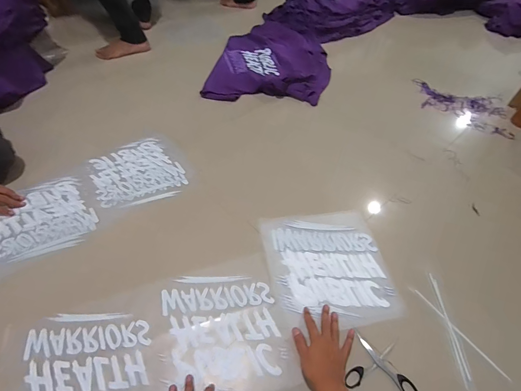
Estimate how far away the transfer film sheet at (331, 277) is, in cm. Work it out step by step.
Edge pixels: (259, 223), (402, 313)
Actual size ≈ 42.9 cm
Size in the image = √((402 − 259)² + (313 − 223)²) = 169 px
Focal length ≈ 290 px
Distance from the camera = focal length × actual size / size in the image = 290 × 42.9 / 169 = 73.6 cm
